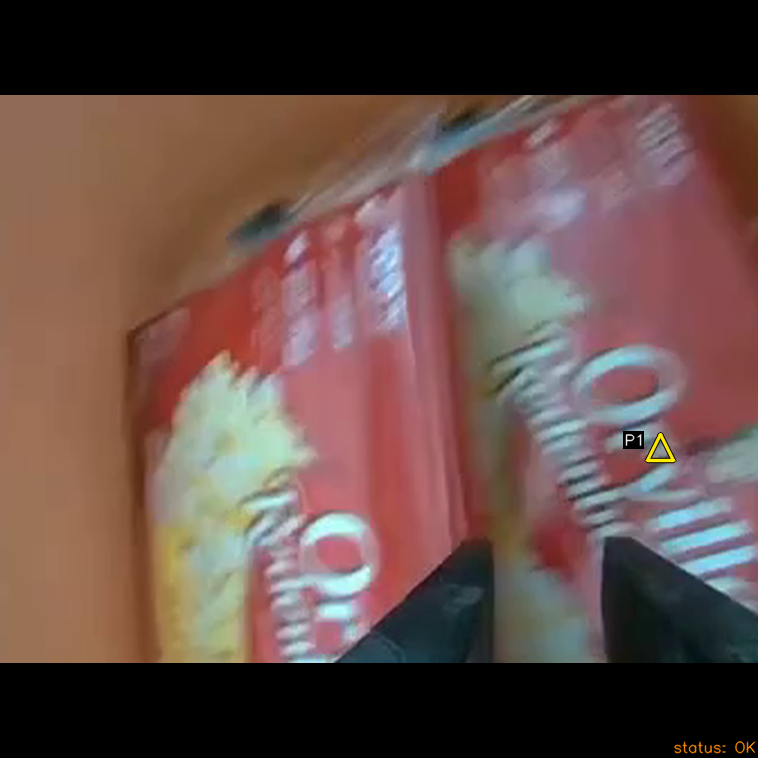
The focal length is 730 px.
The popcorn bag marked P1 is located three centimetres from the end effector's fingertips.
